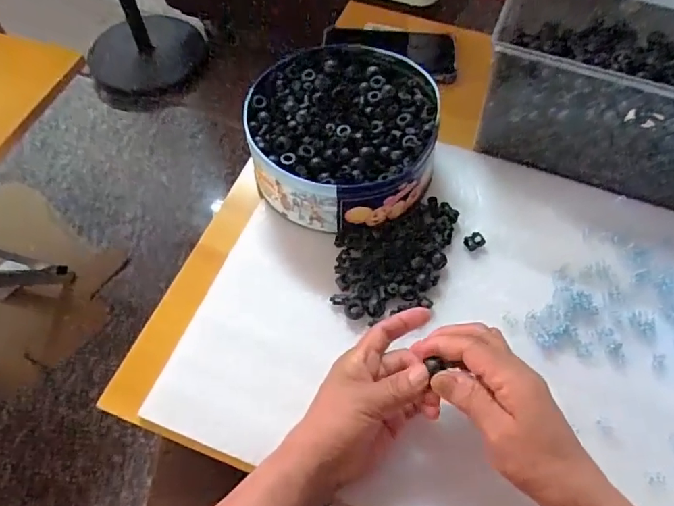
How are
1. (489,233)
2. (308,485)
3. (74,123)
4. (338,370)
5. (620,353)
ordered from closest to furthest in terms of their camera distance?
(308,485)
(338,370)
(620,353)
(489,233)
(74,123)

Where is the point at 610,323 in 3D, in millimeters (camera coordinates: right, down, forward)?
(245, 63, 440)

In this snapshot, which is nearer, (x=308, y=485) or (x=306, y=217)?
(x=308, y=485)

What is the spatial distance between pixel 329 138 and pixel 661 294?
1.142ft

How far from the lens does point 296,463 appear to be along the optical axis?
0.338 meters

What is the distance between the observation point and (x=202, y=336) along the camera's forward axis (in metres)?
0.441

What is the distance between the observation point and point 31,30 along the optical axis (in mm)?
1704

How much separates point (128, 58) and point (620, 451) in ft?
4.128

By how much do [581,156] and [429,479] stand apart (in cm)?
35.0

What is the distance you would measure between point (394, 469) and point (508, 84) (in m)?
0.392

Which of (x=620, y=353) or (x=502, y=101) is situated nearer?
(x=620, y=353)

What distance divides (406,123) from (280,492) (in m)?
0.354

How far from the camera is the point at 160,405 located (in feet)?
1.358

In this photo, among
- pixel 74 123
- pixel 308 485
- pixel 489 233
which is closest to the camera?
pixel 308 485

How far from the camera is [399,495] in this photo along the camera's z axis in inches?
14.62

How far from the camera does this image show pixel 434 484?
379 millimetres

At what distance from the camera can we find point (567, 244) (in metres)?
0.491

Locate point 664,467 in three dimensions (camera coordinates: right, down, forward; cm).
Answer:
(25.8, 16.9, 38.6)

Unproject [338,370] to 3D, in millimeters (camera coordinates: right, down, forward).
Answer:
(1, 90, 378)

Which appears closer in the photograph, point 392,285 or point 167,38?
point 392,285

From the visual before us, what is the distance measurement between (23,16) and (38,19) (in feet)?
0.152

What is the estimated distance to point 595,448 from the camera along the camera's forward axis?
0.400m

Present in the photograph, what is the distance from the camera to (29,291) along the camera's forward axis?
40.72 inches
